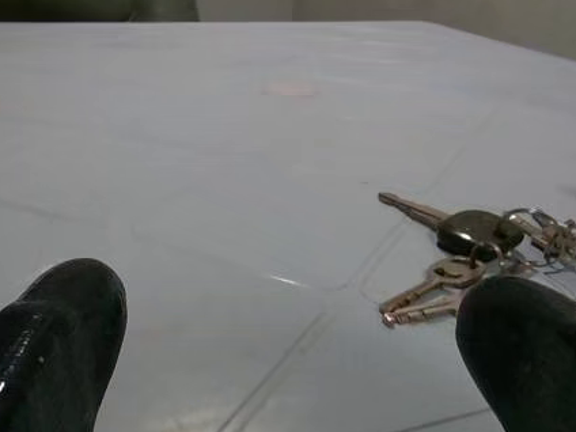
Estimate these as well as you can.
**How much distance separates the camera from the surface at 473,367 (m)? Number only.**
0.100

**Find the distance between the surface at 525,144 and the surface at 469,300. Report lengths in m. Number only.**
0.336

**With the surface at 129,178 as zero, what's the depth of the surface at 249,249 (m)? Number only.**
-0.064

